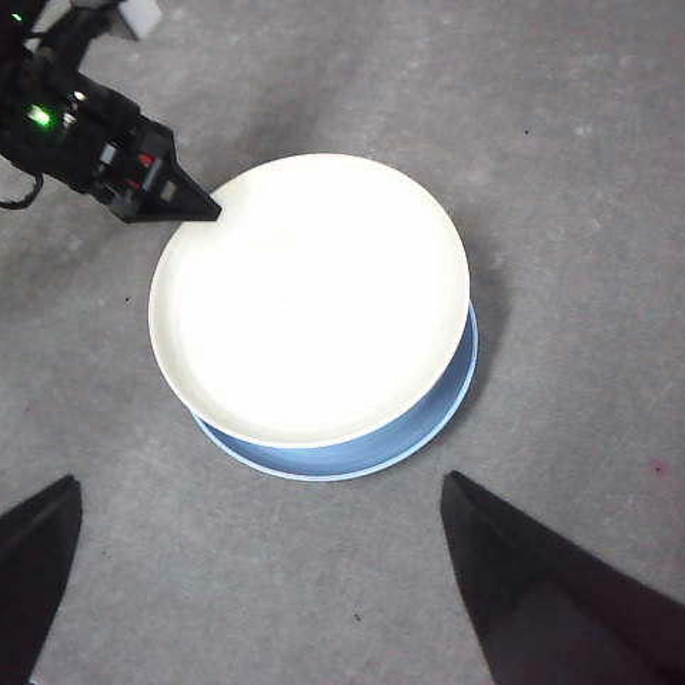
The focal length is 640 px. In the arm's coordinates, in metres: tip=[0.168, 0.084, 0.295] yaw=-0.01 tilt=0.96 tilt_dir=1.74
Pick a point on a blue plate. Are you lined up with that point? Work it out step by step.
Blue plate: pixel (421, 414)
Where the gripper would land if lowered vertically: (381, 665)
Gap right in the picture ≈ 0.039 m
Gap up in the picture ≈ 0.134 m
Picture right, in the arm's axes = (cos(yaw), sin(yaw)) = (cos(-0.01), sin(-0.01)) = (1.000, -0.010)
Picture up, in the arm's axes = (-sin(yaw), cos(yaw)) = (0.010, 1.000)
Move = gap right × picture right + gap up × picture up = 0.039 × (1.000, -0.010) + 0.134 × (0.010, 1.000) = (0.040, 0.134) m
Target = tip + move = (0.168, 0.084) + (0.040, 0.134) = (0.208, 0.218) m
Length of the move = √(0.040² + 0.134²) = 0.140 m
Lined up (within 0.02 m)? 0.140 ≥ 0.02, so no
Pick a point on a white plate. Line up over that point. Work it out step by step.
White plate: pixel (310, 294)
Where the gripper would land if lowered vertically: (381, 665)
Gap right in the picture ≈ -0.022 m
Gap up in the picture ≈ 0.213 m
Picture right, in the arm's axes = (cos(yaw), sin(yaw)) = (cos(-0.01), sin(-0.01)) = (1.000, -0.010)
Picture up, in the arm's axes = (-sin(yaw), cos(yaw)) = (0.010, 1.000)
Move = gap right × picture right + gap up × picture up = -0.022 × (1.000, -0.010) + 0.213 × (0.010, 1.000) = (-0.020, 0.213) m
Target = tip + move = (0.168, 0.084) + (-0.020, 0.213) = (0.148, 0.297) m
Length of the move = √((-0.020)² + 0.213²) = 0.214 m
Lined up already (within 0.02 m)? 0.214 ≥ 0.02, so no
